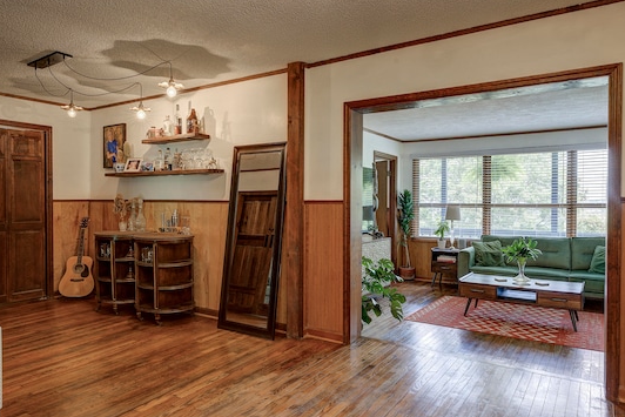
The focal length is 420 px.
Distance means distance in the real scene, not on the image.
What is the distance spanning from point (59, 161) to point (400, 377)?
532 centimetres

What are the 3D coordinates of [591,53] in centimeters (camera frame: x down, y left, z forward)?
(-105, -189, 285)

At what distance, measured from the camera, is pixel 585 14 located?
287 cm

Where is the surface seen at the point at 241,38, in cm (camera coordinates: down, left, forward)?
(-139, 58, 350)

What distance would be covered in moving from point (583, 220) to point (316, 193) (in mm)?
4755

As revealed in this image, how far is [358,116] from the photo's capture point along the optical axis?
13.2ft

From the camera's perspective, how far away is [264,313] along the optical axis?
4.24m

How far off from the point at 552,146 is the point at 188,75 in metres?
5.52

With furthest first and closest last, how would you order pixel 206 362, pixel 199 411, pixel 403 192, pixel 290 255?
pixel 403 192 → pixel 290 255 → pixel 206 362 → pixel 199 411

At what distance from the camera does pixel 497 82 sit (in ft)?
10.4

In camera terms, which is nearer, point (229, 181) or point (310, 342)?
point (310, 342)

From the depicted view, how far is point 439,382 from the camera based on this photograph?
3089 mm

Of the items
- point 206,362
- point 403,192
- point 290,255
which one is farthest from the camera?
point 403,192

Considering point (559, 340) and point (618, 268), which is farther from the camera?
point (559, 340)

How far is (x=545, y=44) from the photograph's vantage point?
3007 mm

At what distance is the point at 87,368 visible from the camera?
3.37m

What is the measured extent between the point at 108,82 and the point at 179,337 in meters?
2.92

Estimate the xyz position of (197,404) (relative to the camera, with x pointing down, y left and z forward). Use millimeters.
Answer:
(1279, 745, 2760)

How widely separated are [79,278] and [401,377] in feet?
15.0

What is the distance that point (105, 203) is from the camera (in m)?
6.01

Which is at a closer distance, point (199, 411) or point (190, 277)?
point (199, 411)

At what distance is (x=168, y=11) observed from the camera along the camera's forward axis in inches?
119

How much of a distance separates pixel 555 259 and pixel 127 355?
5.73 m
